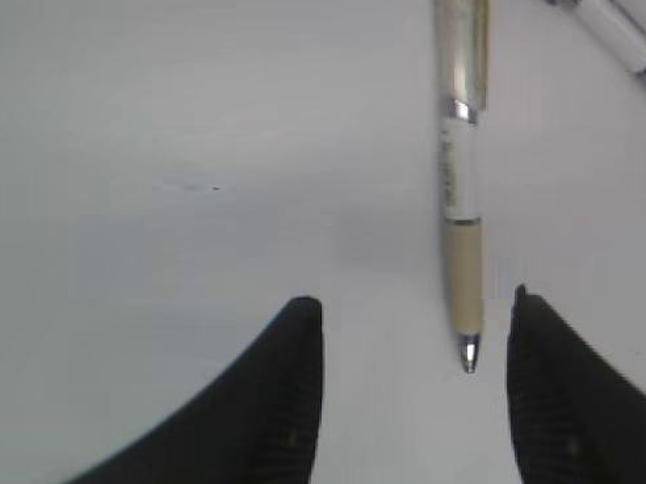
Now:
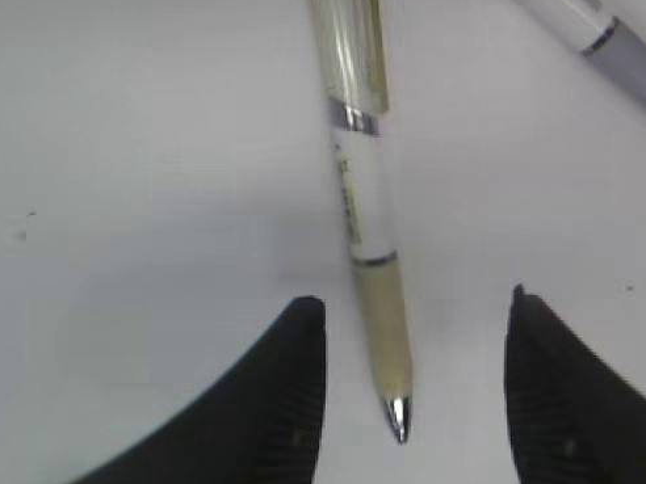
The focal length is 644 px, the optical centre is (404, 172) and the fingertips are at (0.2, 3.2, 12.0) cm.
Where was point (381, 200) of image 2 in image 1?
[475, 175]
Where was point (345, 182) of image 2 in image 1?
[448, 158]
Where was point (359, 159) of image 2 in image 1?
[460, 141]
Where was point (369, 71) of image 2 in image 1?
[476, 77]
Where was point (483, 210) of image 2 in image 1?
[549, 192]
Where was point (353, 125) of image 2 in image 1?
[460, 115]
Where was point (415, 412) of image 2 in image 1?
[482, 347]
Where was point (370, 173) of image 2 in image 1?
[469, 153]
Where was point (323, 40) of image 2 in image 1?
[445, 52]
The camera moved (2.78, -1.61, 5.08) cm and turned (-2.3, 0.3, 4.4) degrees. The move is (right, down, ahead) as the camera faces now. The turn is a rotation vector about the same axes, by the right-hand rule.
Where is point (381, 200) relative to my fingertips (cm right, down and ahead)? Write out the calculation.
Same point in image 1: (475, 175)
Lens distortion: small
Corrected for the turn = (475, 175) rotated by (2.3, -0.3, -4.4) degrees = (471, 144)
Parallax in x = 471 - 381 = 90 px
Pixels from centre = 471 - 404 = 67 px
Depth = (focal length · move right - pixels from centre · move ahead) / parallax = (644 · 2.78 - 67 · 5.08) / 90 = (1790.32 - 340.36) / 90 = 1449.96 / 90 = 16.1 cm
Right of the camera = (x - centre x) · depth / focal length = (381 - 404) · 16.1 / 644 = -0.6 cm
Down from the camera = (y - centre y) · depth / focal length = (200 - 172) · 16.1 / 644 = 0.7 cm
From the fingertips = (right, down, depth) - fingertips = (-0.6, 0.7, 16.1) - (0.2, 3.2, 12.0) = (-0.8, -2.5, 4.1) cm
If I closed now, would that point be between the fingertips? no
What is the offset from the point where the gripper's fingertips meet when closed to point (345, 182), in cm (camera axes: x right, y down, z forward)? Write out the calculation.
Same point in image 1: (448, 158)
Lens distortion: small
Corrected for the turn = (448, 158) rotated by (2.3, -0.3, -4.4) degrees = (442, 129)
Parallax in x = 442 - 345 = 97 px
Pixels from centre = 442 - 404 = 38 px
Depth = (focal length · move right - pixels from centre · move ahead) / parallax = (644 · 2.78 - 38 · 5.08) / 97 = (1790.32 - 193.04) / 97 = 1597.28 / 97 = 16.5 cm
Right of the camera = (x - centre x) · depth / focal length = (345 - 404) · 16.5 / 644 = -1.5 cm
Down from the camera = (y - centre y) · depth / focal length = (182 - 172) · 16.5 / 644 = 0.3 cm
From the fingertips = (right, down, depth) - fingertips = (-1.5, 0.3, 16.5) - (0.2, 3.2, 12.0) = (-1.7, -2.9, 4.5) cm
If I closed now, would that point be between the fingertips? no
